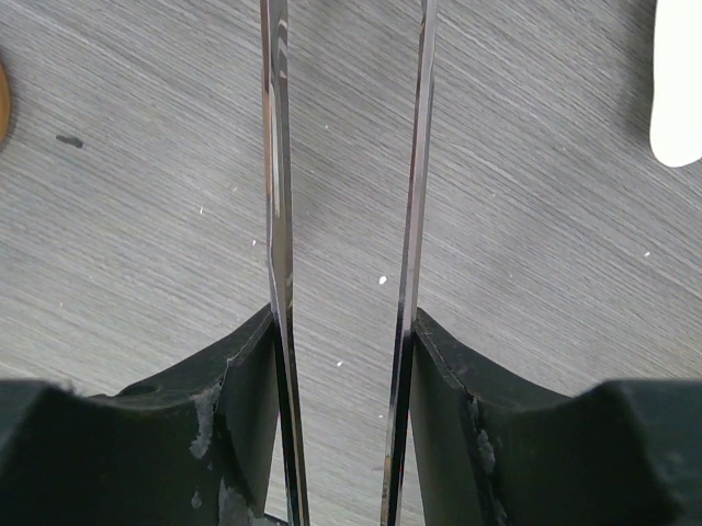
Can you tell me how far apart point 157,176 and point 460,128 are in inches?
6.79

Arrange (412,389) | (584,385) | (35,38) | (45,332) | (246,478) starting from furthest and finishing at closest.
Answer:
1. (584,385)
2. (45,332)
3. (35,38)
4. (412,389)
5. (246,478)

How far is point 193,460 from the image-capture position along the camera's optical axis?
62 mm

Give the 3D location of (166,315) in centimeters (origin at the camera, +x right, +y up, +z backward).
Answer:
(-11.3, -3.2, -25.9)

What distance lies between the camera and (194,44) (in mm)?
222

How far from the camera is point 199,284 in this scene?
10.06 inches

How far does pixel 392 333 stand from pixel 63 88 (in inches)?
9.02

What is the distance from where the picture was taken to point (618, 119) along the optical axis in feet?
0.822

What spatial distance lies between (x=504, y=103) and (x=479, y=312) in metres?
0.127

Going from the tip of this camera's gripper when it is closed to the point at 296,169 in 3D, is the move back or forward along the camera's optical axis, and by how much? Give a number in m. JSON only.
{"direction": "forward", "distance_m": 0.093}

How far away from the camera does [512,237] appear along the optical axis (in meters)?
0.264

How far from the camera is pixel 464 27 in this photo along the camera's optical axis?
0.231 metres

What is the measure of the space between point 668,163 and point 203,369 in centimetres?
26.1

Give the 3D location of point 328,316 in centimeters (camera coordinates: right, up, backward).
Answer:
(-1.5, -3.3, -26.8)

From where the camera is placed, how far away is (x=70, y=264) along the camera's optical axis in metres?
0.246

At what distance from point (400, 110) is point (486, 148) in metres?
0.055

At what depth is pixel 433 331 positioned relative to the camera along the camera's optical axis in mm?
113

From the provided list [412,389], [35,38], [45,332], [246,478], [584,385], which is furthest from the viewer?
[584,385]

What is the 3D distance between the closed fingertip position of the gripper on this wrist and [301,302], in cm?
11.8

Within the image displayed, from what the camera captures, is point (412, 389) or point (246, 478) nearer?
point (246, 478)

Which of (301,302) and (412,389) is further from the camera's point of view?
(301,302)

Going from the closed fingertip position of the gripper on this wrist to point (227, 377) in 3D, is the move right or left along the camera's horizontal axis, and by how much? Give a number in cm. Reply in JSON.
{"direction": "left", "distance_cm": 2.1}

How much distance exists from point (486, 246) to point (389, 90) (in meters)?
0.109

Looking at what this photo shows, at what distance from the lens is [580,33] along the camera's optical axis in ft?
0.775

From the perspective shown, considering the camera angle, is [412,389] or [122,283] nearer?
[412,389]

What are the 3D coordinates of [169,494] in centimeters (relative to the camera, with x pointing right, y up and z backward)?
(-2.6, -3.3, -6.0)

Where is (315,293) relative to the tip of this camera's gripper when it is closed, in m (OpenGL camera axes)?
(-0.020, -0.001, -0.113)
